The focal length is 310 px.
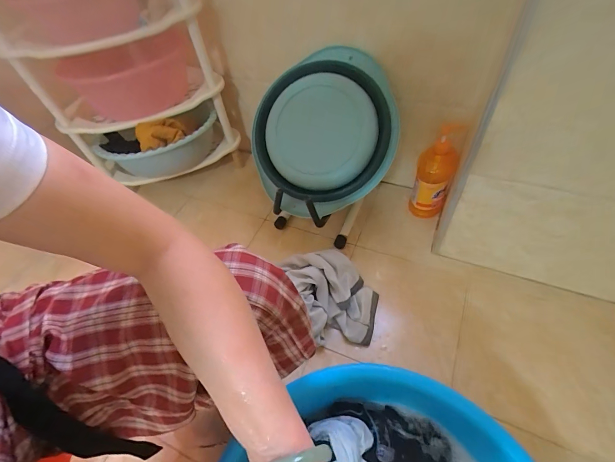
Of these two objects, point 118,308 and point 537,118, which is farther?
point 537,118

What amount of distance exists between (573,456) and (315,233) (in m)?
0.71

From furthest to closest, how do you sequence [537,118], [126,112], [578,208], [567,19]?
[126,112]
[578,208]
[537,118]
[567,19]

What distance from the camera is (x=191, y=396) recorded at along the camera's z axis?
339 mm

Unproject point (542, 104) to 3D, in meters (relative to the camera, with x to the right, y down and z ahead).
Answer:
(0.382, -0.205, 0.504)

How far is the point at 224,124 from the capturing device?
1.01 m

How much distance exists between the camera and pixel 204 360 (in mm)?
265

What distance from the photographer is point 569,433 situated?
57.5cm

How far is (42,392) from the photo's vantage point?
1.094 ft

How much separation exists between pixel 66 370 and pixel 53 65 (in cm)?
88.8

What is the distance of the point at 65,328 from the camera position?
1.133 ft

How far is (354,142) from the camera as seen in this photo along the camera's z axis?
0.80m

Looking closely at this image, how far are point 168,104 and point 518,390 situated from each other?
1150 mm

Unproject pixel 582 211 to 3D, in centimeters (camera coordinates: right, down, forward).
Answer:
(51.1, -3.6, 57.6)

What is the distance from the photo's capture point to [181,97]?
94.5 cm

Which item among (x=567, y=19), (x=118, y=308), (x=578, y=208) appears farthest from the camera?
(x=578, y=208)

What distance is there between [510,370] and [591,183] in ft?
1.32

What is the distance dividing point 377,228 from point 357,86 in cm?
38.8

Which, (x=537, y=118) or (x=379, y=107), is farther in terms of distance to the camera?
(x=379, y=107)

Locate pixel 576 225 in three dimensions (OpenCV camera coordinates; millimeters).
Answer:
(524, -10, 605)

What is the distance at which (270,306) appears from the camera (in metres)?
0.34

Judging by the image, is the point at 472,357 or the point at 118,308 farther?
the point at 472,357

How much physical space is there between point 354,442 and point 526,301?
1.750 ft
